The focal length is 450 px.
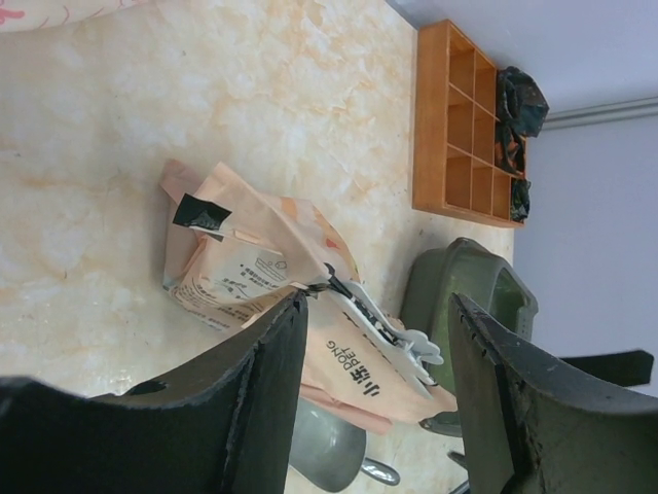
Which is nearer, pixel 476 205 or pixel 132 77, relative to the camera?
pixel 132 77

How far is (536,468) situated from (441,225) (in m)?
0.639

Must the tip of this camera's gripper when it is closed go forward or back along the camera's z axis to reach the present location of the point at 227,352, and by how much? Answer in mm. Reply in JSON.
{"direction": "back", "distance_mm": 53}

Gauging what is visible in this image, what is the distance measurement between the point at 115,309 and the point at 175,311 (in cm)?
4.5

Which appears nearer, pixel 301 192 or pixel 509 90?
pixel 301 192

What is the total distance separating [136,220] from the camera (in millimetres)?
339

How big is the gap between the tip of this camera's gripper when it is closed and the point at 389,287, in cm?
43.6

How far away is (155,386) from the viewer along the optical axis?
0.254 ft

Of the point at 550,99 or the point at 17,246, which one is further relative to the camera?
the point at 550,99

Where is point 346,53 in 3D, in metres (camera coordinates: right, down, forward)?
(0.021, -0.222, 0.509)

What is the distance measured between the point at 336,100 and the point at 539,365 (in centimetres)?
45.6

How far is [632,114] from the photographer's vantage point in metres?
0.837

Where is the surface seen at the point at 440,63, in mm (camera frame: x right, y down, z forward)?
(154, -253, 598)

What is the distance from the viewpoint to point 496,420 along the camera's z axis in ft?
0.286

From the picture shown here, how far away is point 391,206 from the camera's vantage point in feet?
1.899

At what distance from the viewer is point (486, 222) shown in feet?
2.480

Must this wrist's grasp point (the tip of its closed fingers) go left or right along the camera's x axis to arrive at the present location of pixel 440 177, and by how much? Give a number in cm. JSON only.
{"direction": "right", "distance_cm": 13.5}

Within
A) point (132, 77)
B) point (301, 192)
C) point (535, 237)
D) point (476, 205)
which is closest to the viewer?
point (132, 77)

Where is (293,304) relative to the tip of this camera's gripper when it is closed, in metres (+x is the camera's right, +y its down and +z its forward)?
(-0.027, -0.003, -0.016)

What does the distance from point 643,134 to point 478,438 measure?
3.231 feet

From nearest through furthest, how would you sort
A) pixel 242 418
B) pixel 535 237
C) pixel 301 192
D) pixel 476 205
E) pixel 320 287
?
pixel 242 418 < pixel 320 287 < pixel 301 192 < pixel 476 205 < pixel 535 237

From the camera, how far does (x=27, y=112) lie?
0.951 feet

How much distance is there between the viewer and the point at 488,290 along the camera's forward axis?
540 millimetres

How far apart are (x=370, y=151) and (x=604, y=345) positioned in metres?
0.681

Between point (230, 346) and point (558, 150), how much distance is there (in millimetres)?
1027

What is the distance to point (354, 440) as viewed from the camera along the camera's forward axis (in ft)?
1.582

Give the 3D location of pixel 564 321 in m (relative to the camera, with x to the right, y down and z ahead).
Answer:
(0.511, 0.162, 0.910)
